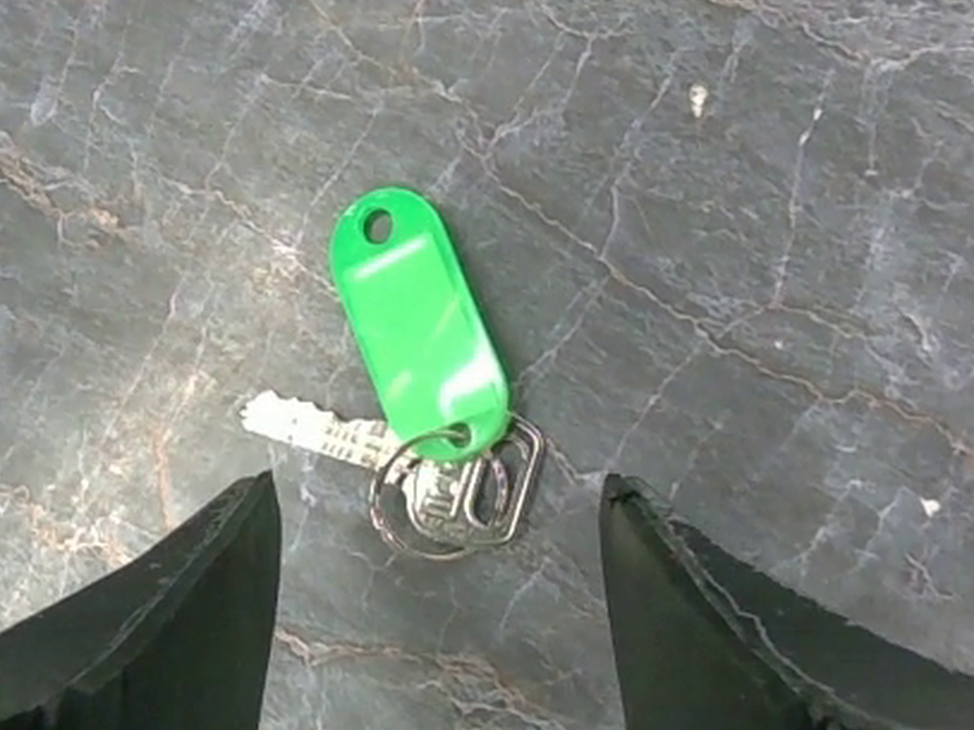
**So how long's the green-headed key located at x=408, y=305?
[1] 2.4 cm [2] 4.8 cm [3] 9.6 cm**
[2]

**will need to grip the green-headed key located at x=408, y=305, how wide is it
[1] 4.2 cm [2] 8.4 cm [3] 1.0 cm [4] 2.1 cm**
[4]

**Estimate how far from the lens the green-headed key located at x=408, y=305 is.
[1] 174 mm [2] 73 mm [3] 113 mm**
[1]

